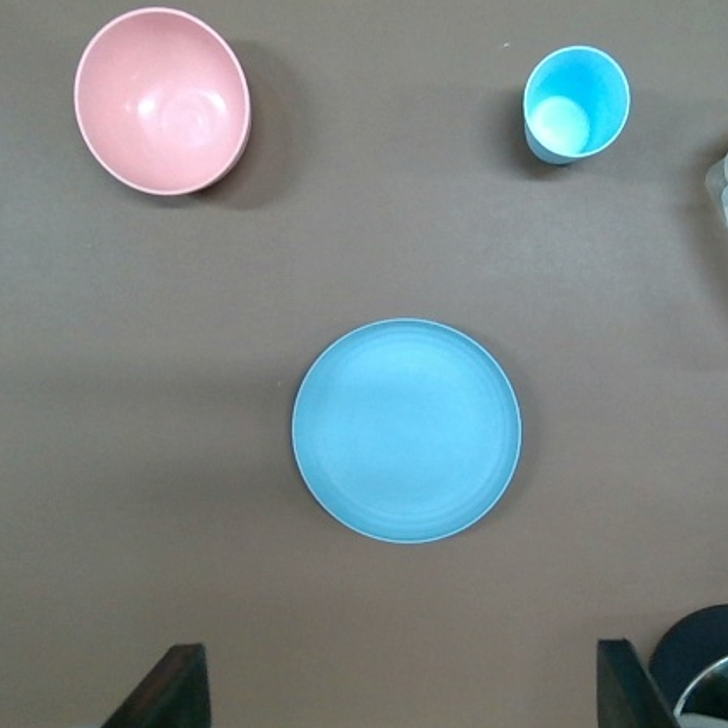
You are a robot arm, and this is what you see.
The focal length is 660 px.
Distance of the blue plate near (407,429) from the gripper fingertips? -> Straight-line range from the fingertips to the blue plate near (407,429): 43.8 centimeters.
